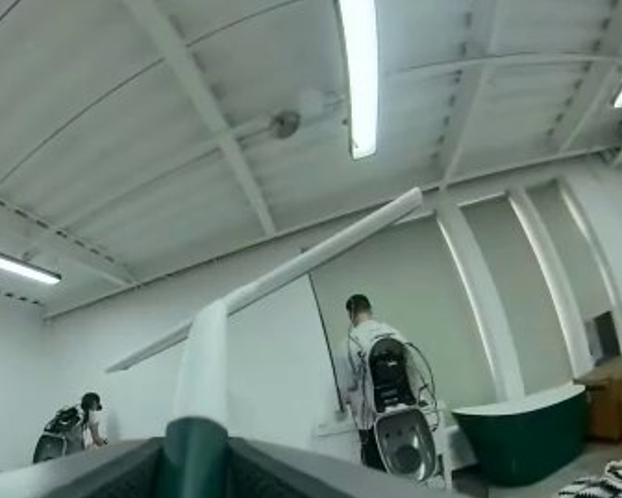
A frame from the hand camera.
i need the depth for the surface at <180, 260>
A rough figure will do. 3.0 metres.
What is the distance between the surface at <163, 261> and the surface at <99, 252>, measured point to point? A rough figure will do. 0.8 metres.
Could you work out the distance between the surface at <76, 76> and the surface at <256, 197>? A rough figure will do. 1.6 metres.
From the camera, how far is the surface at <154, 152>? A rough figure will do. 1.8 metres.
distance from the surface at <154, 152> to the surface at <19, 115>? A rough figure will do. 0.9 metres.
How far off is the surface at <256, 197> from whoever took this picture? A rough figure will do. 2.4 metres.
